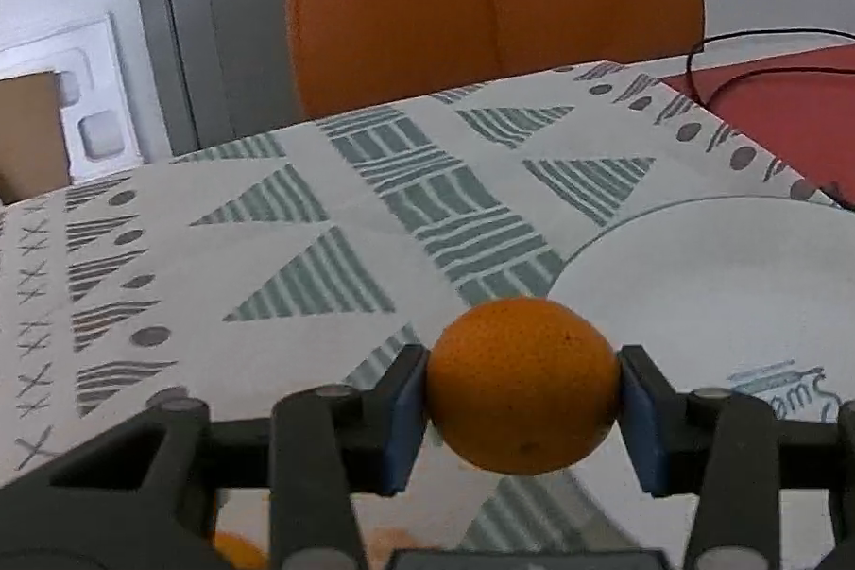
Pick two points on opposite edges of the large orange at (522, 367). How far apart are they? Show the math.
Real span ≈ 3.6 cm
Endpoints: (522, 298), (522, 474)
Span in pixels = 474 − 298 = 176 px
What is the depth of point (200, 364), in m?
0.271
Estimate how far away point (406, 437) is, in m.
0.114
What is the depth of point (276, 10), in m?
1.535
